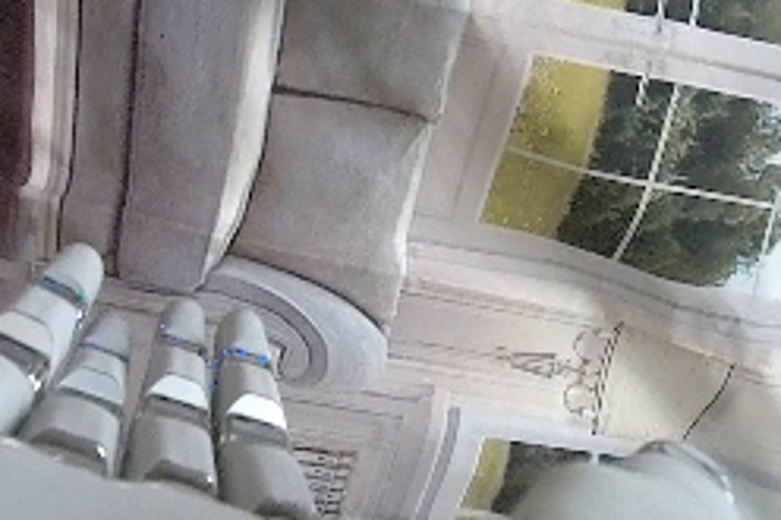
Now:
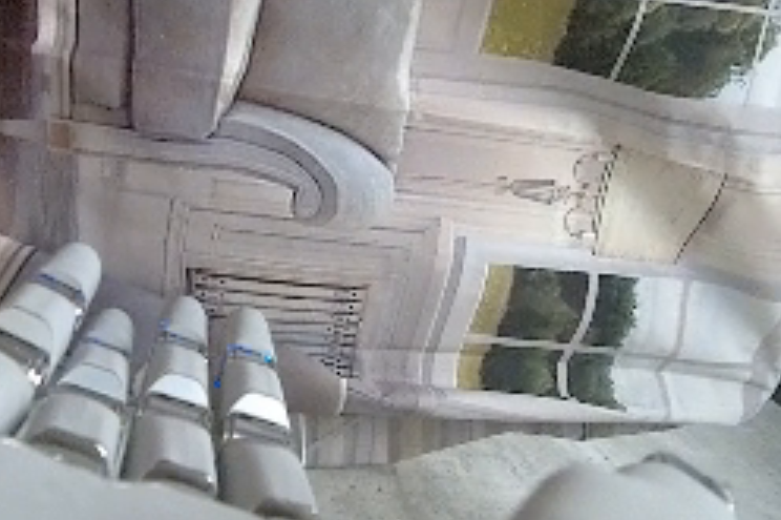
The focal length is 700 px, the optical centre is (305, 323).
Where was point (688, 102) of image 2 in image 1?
[693, 289]
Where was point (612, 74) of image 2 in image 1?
[615, 255]
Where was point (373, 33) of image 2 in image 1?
[371, 197]
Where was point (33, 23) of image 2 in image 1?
[25, 166]
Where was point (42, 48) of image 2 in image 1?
[32, 191]
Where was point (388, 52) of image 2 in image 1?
[386, 216]
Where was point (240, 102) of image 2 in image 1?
[231, 257]
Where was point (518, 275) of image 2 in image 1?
[514, 450]
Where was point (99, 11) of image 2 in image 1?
[94, 158]
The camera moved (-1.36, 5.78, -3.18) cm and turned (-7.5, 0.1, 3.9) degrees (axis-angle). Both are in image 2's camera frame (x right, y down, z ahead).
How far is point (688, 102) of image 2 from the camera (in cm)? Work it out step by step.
Same point in image 1: (693, 289)
Lens distortion: small, but non-square pixels can throw off triangulation
Depth by eye ~ 67.2 cm
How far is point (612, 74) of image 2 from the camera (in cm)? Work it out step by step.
Same point in image 1: (615, 255)
Lens distortion: small, but non-square pixels can throw off triangulation
Depth by eye ~ 67.3 cm
